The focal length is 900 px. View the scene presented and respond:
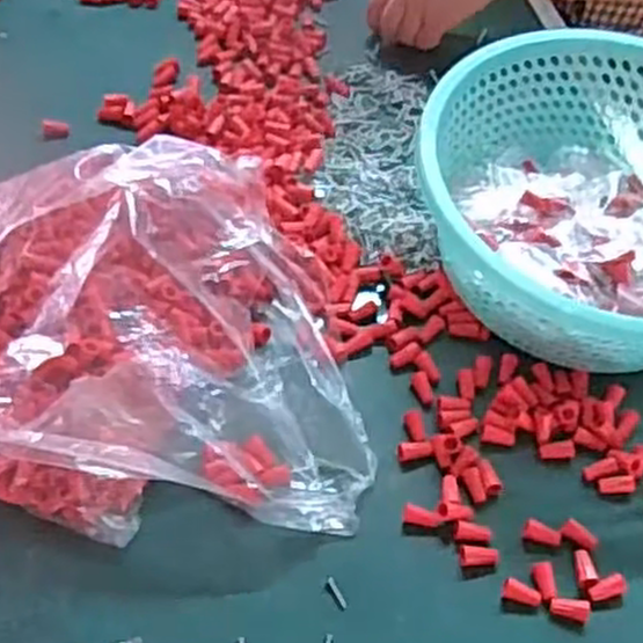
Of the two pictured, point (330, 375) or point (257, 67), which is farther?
point (257, 67)

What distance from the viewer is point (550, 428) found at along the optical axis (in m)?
0.606

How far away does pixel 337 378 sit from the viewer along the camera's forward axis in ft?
2.005

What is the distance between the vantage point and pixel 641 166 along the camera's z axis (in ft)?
2.445

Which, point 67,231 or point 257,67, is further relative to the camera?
point 257,67

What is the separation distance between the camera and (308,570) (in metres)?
0.547

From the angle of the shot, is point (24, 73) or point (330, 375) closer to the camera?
point (330, 375)

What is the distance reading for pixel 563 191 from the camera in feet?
2.281

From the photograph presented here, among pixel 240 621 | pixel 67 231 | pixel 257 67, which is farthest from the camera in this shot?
pixel 257 67

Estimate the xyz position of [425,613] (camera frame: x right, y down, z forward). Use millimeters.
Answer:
(63, 177, 533)

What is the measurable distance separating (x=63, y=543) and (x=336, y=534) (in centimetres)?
17.3

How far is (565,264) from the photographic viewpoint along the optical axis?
63.8cm

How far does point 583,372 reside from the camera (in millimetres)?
637

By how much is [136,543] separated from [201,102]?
402mm

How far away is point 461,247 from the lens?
593 millimetres

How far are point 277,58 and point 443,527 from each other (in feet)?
1.564

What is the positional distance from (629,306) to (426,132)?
0.598ft

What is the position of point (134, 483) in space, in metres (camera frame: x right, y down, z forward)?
(-0.120, 0.104, 0.569)

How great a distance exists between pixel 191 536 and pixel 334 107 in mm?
414

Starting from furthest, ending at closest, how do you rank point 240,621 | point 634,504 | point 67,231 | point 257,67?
point 257,67 > point 67,231 > point 634,504 > point 240,621

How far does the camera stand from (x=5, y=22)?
2.877ft

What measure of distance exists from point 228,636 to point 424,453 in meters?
0.175

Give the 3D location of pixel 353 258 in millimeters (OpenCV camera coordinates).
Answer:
(24, -46, 685)
